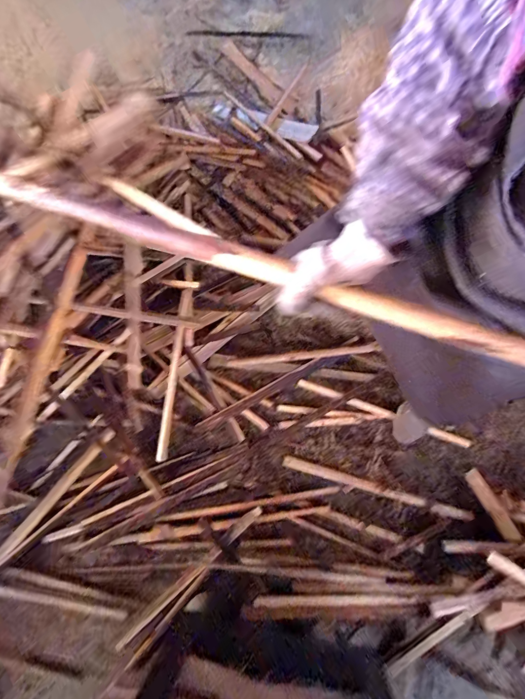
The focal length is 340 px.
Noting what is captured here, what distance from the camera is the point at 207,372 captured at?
39.52 inches

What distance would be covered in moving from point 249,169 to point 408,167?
89.8 centimetres

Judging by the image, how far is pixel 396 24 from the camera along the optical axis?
4.185 feet

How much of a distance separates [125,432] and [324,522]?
605mm

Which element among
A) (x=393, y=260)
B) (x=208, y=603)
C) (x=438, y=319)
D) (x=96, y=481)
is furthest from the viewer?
(x=96, y=481)

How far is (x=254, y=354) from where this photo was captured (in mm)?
1019

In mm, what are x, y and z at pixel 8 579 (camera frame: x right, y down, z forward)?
(-686, 618, 955)

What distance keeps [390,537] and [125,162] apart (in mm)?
1148

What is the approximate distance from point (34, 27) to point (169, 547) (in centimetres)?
202.4

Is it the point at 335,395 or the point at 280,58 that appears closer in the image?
the point at 335,395

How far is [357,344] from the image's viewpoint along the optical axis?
3.146 ft

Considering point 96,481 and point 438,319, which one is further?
point 96,481

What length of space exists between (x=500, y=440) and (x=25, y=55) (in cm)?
223.1

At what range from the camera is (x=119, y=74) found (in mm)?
1303

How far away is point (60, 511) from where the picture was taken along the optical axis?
36.80 inches

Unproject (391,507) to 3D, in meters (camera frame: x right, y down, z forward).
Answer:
(0.339, 0.413, 0.906)

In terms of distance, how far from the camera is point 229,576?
2.864ft

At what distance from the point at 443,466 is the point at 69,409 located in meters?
1.067

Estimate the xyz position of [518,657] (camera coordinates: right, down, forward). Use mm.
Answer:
(603, 723, 827)

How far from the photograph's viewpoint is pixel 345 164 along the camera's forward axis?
3.233ft

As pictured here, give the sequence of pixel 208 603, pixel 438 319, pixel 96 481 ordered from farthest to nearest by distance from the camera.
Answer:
pixel 96 481
pixel 208 603
pixel 438 319

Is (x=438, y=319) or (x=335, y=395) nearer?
(x=438, y=319)

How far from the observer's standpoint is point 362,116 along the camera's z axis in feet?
1.038
